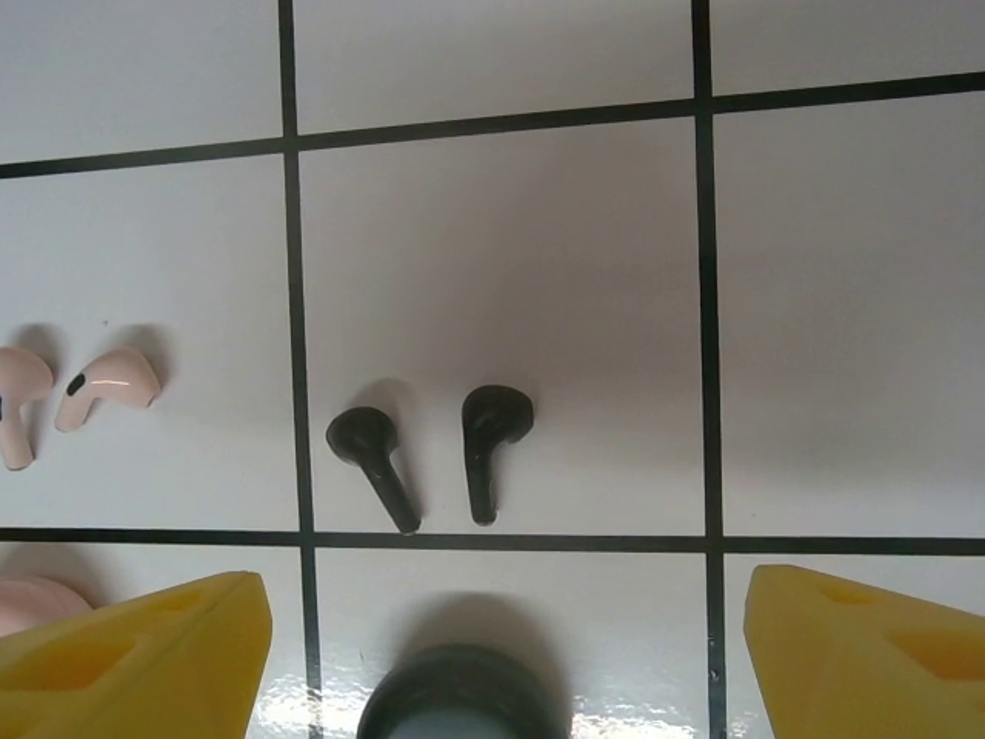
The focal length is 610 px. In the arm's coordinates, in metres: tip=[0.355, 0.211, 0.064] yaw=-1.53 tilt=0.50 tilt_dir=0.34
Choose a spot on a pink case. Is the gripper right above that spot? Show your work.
Pink case: pixel (30, 604)
Going straight down, the gripper lands at: (539, 522)
Offset right in the picture ≈ -0.127 m
Offset up in the picture ≈ -0.020 m
Picture right, in the arm's axes = (cos(yaw), sin(yaw)) = (cos(-1.53), sin(-1.53)) = (0.041, -0.999)
Picture up, in the arm's axes = (-sin(yaw), cos(yaw)) = (0.999, 0.041)
Move = offset right * picture right + offset up * picture up = -0.127 * (0.041, -0.999) + (-0.020) * (0.999, 0.041) = (-0.025, 0.126) m
Goal = tip + move = (0.355, 0.211) + (-0.025, 0.126) = (0.330, 0.337) m
Length of the move = sqrt((-0.025)^2 + 0.126^2) = 0.128 m
Lined up (within 0.02 m)? 0.128 >= 0.02, so no
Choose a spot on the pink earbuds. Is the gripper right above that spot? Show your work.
Pink earbuds: pixel (108, 385)
Going straight down, the gripper lands at: (539, 522)
Offset right in the picture ≈ -0.106 m
Offset up in the picture ≈ 0.035 m
Picture right, in the arm's axes = (cos(yaw), sin(yaw)) = (cos(-1.53), sin(-1.53)) = (0.041, -0.999)
Picture up, in the arm's axes = (-sin(yaw), cos(yaw)) = (0.999, 0.041)
Move = offset right * picture right + offset up * picture up = -0.106 * (0.041, -0.999) + 0.035 * (0.999, 0.041) = (0.031, 0.107) m
Goal = tip + move = (0.355, 0.211) + (0.031, 0.107) = (0.386, 0.318) m
Length of the move = sqrt(0.031^2 + 0.107^2) = 0.111 m
Lined up (within 0.02 m)? 0.111 >= 0.02, so no
